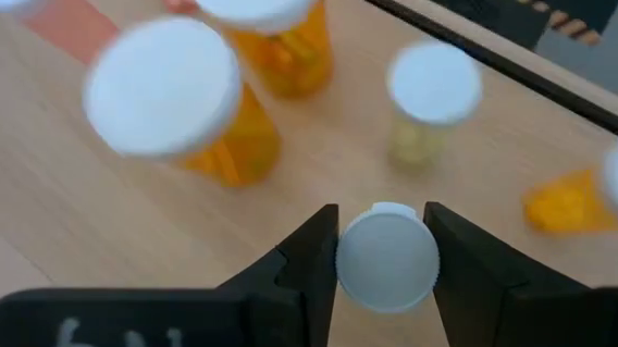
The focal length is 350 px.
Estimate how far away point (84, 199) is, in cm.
16.6
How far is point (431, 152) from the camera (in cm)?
15.2
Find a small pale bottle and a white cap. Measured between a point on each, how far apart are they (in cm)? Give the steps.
Small pale bottle: at (433, 79), depth ≈ 10.3 cm
White cap: at (387, 258), depth ≈ 8.8 cm
Offset in the image plane ≈ 5.0 cm
Depth offset = 10.3 - 8.8 = 1.5 cm
Distance = sqrt(offset in the image plane^2 + depth offset^2) = sqrt(5.0^2 + 1.5^2) = 5.2 cm
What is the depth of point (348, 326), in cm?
14.4
